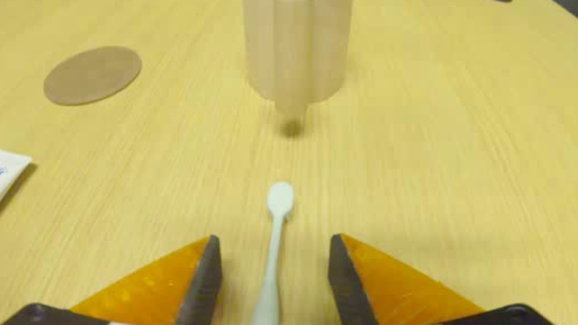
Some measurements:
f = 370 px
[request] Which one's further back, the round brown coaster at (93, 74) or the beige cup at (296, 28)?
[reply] The round brown coaster.
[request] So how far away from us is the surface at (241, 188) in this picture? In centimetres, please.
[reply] 19.2 centimetres.
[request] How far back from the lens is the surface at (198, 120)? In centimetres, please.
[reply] 22.7 centimetres.
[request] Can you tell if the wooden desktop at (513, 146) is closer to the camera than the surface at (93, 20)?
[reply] Yes.
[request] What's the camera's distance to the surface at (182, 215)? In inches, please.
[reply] 7.0 inches.
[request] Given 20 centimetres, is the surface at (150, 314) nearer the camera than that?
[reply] Yes.
